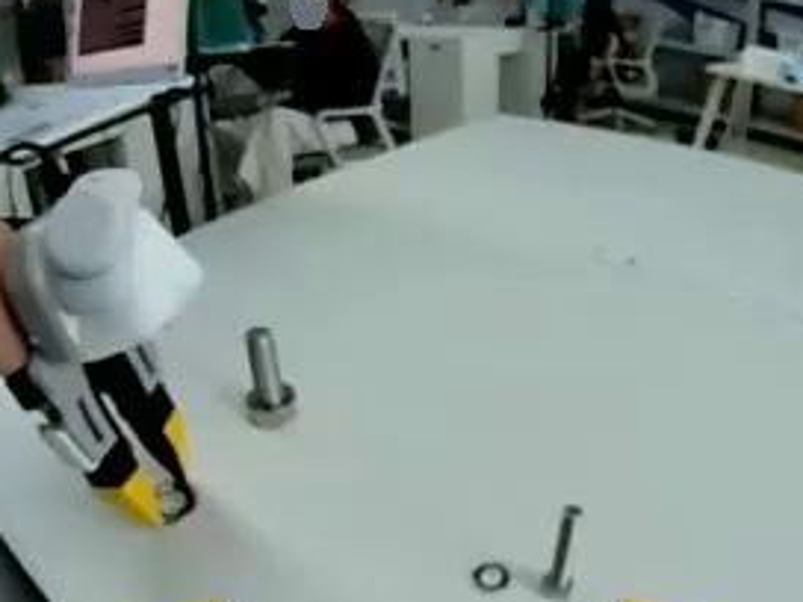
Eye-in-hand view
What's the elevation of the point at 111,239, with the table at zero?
19.0 centimetres.
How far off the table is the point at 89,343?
14.3 centimetres.
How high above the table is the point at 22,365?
13.1 centimetres.
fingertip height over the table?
15.5 centimetres.
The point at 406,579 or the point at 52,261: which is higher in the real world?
The point at 52,261.
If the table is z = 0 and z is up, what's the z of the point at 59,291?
17.2 centimetres.
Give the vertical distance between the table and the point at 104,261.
18.2 centimetres.
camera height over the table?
26.9 centimetres.
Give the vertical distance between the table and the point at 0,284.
17.0 centimetres.
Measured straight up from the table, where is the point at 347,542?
0.0 centimetres.
